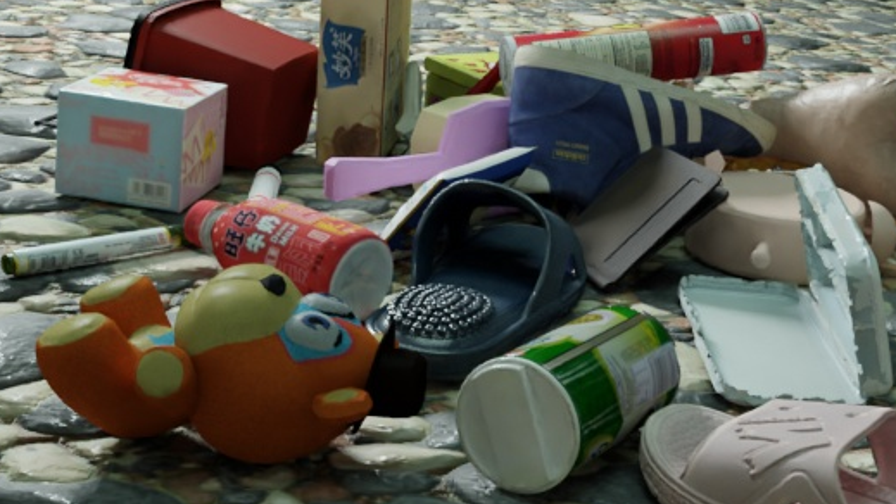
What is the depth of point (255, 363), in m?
0.712
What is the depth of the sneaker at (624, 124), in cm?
120.4
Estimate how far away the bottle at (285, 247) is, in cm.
96.5
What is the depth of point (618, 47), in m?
1.260
